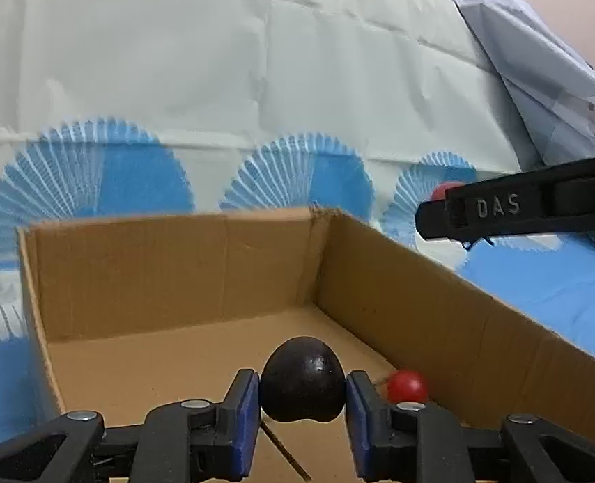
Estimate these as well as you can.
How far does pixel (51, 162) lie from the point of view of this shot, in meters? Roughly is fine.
About 0.53 m from the camera.

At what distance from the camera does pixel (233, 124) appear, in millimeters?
669 mm or so.

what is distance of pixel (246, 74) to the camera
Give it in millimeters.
About 666 mm.

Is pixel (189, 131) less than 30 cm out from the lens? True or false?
false

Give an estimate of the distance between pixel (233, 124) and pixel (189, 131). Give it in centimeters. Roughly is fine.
~6 cm

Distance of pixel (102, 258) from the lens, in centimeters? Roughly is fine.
Pixel (102, 258) sits about 38 cm away.

